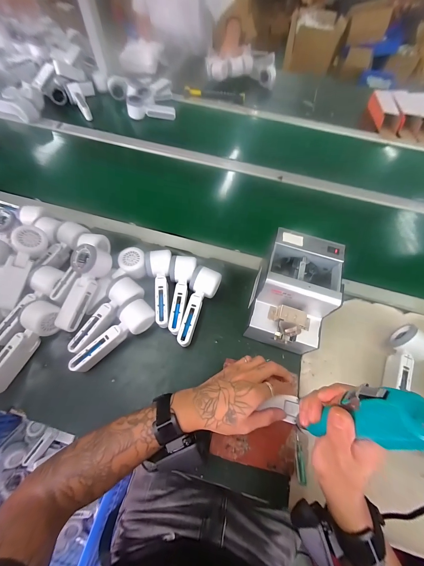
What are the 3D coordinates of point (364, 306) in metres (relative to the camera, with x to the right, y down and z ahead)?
(0.337, 0.051, 0.494)

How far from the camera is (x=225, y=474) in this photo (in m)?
0.361

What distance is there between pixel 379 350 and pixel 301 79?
2.534m

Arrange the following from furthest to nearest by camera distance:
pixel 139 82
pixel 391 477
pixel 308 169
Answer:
pixel 308 169 > pixel 139 82 > pixel 391 477

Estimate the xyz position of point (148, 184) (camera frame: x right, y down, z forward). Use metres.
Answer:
(-0.330, -0.511, 1.163)

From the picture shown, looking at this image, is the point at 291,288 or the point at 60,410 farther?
the point at 60,410

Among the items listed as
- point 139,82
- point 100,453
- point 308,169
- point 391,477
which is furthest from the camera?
point 308,169

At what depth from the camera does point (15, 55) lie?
754 millimetres

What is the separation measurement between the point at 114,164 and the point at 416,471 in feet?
4.472

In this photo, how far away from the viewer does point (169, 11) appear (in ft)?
3.505

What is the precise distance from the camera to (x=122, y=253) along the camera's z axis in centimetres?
47.3

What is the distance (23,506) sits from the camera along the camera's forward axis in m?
0.264

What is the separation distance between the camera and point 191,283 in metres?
0.461

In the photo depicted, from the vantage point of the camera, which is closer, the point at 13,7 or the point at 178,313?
the point at 178,313

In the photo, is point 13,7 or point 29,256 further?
point 13,7

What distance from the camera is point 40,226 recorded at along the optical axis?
1.565ft

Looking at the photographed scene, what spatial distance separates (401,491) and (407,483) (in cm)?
1.7

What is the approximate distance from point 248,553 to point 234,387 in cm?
32.5

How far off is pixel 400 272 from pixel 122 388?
1.242m

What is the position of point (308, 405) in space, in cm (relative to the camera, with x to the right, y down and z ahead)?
(11.8, 14.8, 27.2)

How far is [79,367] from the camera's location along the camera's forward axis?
389 millimetres

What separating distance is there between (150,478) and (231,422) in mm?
307

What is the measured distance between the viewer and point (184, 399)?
13.06 inches
